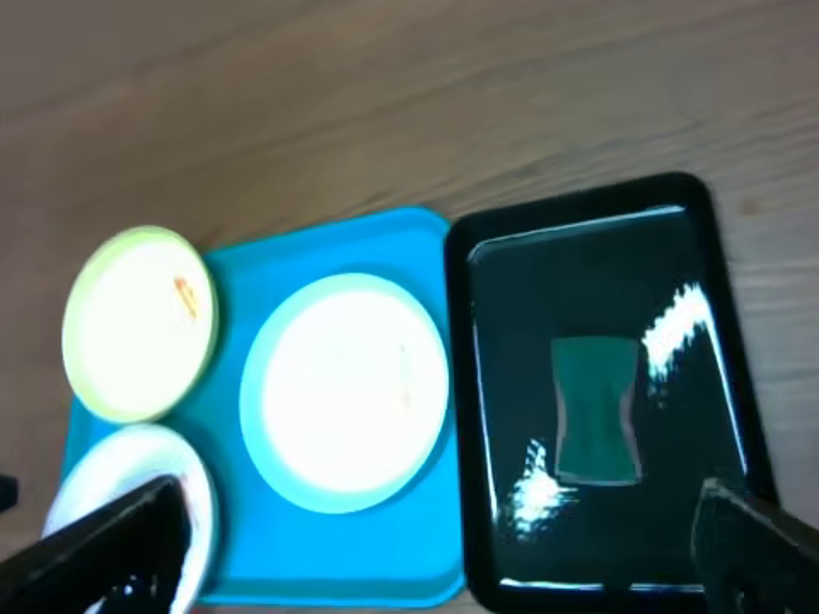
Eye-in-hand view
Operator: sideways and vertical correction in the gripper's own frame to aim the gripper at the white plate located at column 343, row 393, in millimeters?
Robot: Move the gripper 80 millimeters left and 182 millimeters down.
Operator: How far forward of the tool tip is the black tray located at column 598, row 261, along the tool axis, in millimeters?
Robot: Approx. 314 millimeters.
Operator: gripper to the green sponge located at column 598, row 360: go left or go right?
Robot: Should be right.
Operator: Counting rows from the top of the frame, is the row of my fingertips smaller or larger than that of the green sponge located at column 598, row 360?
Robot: The row number is larger for the fingertips.
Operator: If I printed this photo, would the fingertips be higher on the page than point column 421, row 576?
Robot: Yes.
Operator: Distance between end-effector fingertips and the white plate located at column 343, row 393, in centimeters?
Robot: 36.7 centimeters.
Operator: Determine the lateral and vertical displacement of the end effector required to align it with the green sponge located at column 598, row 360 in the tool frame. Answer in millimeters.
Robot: Shift 104 millimeters right and 115 millimeters down.
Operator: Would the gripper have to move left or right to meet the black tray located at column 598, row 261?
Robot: Right, no doubt.
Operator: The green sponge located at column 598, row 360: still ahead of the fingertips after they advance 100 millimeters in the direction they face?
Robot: yes
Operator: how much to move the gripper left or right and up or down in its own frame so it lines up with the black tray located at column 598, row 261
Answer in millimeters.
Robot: To line the gripper up with the black tray located at column 598, row 261 in its own frame, it should move 115 millimeters right and 69 millimeters down.
